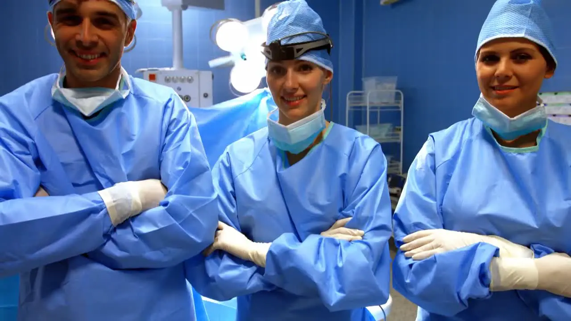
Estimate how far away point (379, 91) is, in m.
3.80
